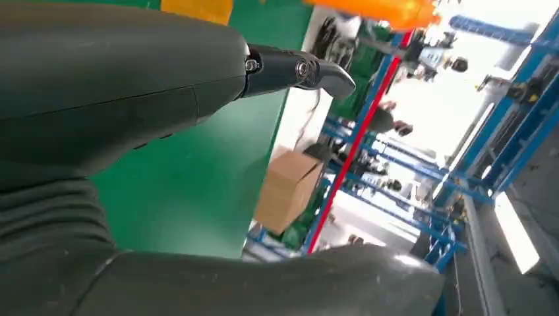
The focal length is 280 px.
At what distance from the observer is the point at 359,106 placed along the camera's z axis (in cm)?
239.7
